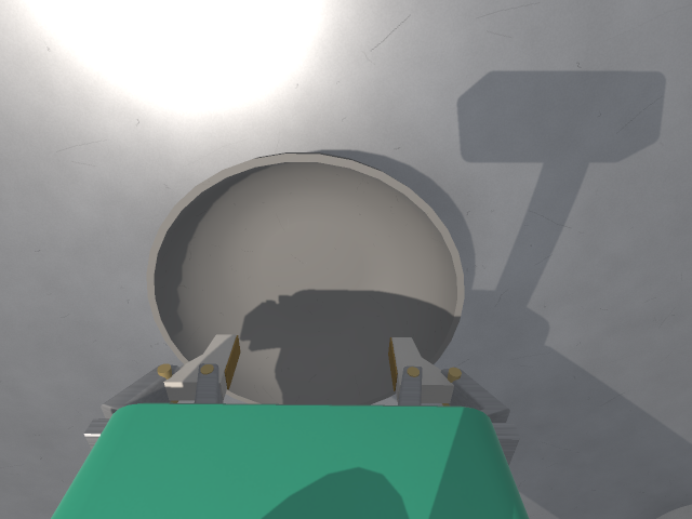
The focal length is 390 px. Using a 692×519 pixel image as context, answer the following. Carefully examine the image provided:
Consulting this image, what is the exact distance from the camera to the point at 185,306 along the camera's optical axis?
188mm

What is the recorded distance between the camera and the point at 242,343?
21.1cm

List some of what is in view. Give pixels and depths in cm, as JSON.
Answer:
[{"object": "bowl", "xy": [305, 277], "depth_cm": 20.6}]

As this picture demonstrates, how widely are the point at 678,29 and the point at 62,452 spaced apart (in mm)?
425

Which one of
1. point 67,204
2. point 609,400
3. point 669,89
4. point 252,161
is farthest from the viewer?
point 609,400

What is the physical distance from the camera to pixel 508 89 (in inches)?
6.54

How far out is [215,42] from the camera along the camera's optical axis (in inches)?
6.13

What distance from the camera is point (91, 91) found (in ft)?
0.537

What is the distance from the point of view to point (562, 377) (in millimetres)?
252

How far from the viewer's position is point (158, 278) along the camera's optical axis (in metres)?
0.167

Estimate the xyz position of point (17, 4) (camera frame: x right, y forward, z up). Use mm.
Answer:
(-124, 148, 96)

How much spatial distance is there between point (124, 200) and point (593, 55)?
216mm

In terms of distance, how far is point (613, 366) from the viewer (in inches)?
9.75

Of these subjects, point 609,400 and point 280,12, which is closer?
point 280,12

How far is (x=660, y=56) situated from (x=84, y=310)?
303mm

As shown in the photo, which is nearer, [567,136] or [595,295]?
[567,136]

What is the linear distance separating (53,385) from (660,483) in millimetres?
452

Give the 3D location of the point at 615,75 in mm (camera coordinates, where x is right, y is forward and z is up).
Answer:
(113, 164, 77)
